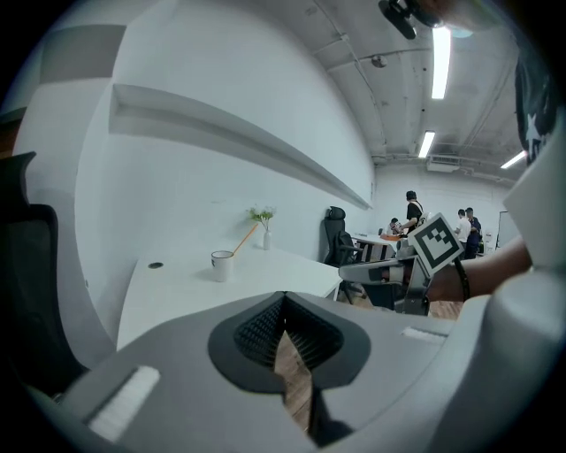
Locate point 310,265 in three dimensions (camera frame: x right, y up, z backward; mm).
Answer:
(140, -201, -650)

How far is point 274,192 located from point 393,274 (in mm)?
927

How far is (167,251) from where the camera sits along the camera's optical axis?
521 millimetres

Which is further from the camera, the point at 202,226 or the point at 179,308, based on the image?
the point at 202,226

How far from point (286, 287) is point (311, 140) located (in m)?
1.139

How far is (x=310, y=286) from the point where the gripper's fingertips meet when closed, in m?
0.394

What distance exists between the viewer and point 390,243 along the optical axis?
5.210 ft

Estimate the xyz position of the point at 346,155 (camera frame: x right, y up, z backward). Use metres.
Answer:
(0.911, 1.026, -1.690)

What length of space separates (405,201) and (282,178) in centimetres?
476.0

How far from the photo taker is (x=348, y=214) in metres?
2.438

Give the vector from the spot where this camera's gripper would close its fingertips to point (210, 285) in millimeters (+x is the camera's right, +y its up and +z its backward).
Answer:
(-246, -142, -278)

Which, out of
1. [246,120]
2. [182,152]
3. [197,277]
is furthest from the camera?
[246,120]

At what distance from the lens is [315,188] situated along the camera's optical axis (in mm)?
1420

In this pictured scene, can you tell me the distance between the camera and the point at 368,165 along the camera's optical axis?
3.115 metres

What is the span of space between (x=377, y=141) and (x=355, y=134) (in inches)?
52.12

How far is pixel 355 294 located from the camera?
157.2 centimetres

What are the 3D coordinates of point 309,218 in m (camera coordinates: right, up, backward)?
(0.285, 0.077, -1.396)

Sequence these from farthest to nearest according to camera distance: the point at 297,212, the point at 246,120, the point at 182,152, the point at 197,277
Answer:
the point at 297,212 > the point at 246,120 > the point at 182,152 > the point at 197,277

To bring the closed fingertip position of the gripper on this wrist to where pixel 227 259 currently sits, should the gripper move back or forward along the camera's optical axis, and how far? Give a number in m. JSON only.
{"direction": "forward", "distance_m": 0.302}

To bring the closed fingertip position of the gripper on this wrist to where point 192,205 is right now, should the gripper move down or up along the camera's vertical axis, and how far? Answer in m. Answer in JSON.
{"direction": "up", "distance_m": 0.157}

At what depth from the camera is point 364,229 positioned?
3915mm

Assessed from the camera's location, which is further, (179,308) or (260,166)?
(260,166)

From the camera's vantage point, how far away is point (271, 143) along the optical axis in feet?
2.729

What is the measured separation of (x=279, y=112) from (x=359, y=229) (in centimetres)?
347.1

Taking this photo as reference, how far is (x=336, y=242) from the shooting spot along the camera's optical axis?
61.05 inches

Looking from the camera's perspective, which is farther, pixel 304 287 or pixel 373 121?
pixel 373 121

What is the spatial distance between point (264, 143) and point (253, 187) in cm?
32.2
